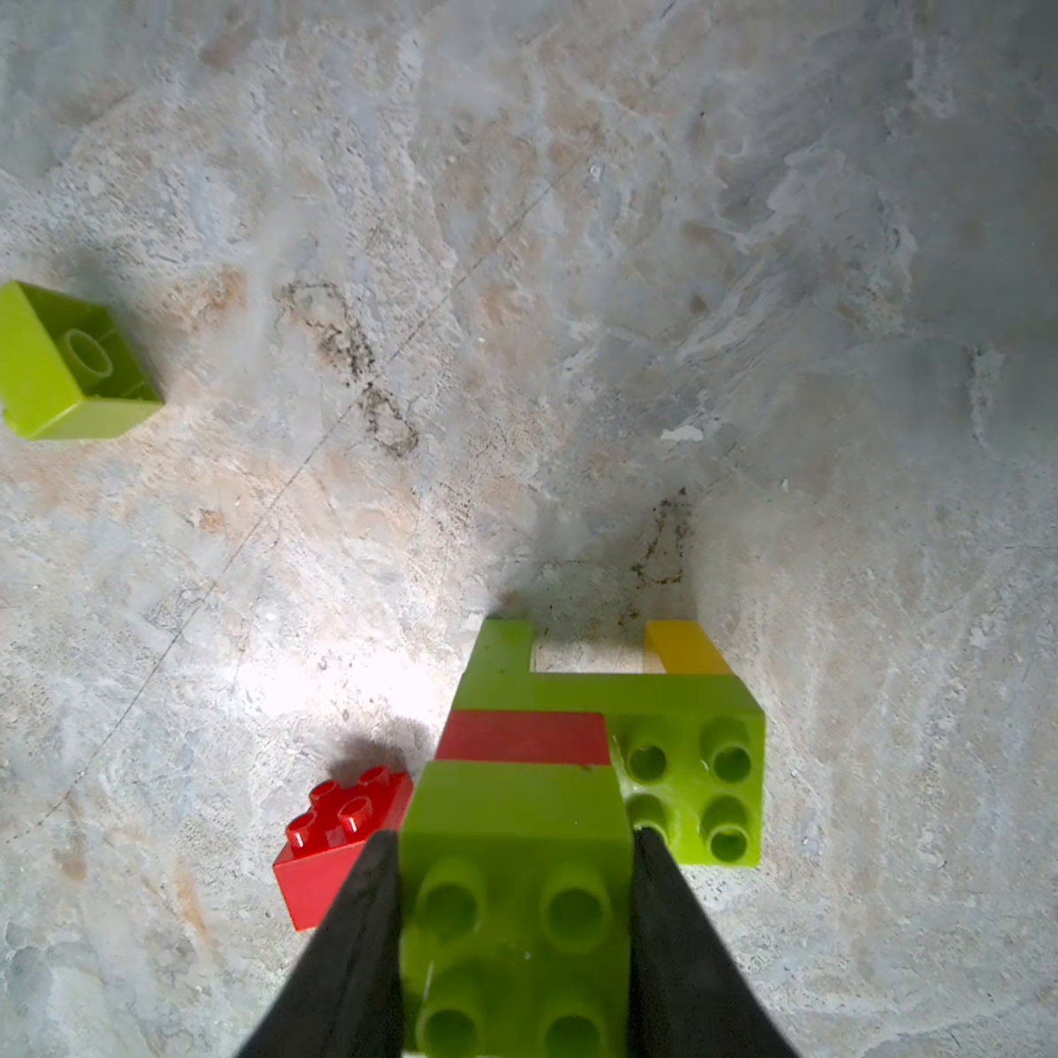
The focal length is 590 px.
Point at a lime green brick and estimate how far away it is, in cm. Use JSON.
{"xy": [49, 350], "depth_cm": 14.5}
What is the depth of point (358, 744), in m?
0.187
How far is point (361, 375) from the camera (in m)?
0.171
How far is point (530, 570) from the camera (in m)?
0.177
